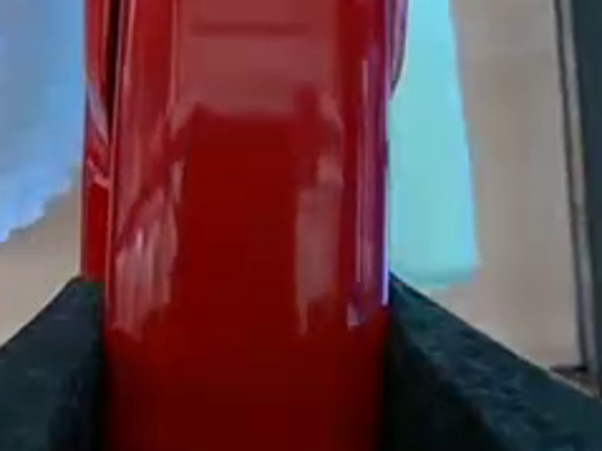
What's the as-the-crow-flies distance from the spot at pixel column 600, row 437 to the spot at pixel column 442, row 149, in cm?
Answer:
Roughly 14.4 cm.
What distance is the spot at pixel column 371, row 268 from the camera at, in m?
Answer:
The depth is 0.087 m.
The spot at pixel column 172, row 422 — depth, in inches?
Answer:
About 3.2 in.
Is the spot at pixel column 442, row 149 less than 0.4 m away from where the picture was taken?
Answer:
yes
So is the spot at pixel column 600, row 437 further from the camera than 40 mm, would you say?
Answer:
yes
